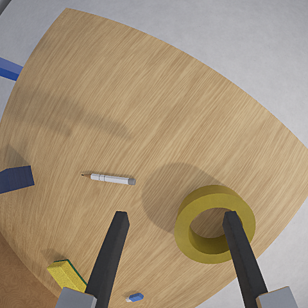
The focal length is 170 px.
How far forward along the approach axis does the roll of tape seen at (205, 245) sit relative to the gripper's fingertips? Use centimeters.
Around 5.5 cm
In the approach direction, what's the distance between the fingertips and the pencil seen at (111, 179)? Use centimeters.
Around 11.4 cm
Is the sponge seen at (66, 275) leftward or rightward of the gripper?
Left
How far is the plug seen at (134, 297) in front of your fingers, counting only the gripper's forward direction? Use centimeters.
Around 2.2 cm
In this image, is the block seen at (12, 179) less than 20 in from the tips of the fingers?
Yes
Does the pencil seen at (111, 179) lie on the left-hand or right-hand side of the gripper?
Left
